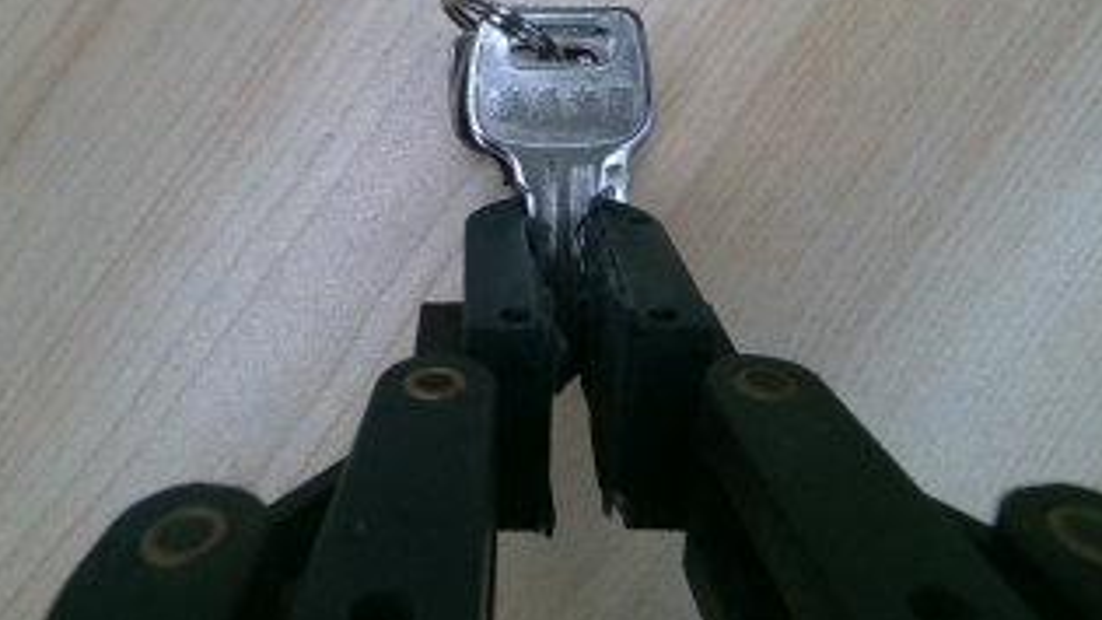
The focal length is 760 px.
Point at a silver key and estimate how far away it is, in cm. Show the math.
Location: (554, 113)
Edge pixels: (552, 8), (552, 278)
Apparent span = 278 - 8 = 270 px
Actual span ~ 3.5 cm
Depth = focal length * actual span / apparent span = 760 * 3.5 / 270 = 9.9 cm
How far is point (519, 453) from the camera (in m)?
0.080
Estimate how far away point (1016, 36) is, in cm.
12.1
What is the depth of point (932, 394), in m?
0.120
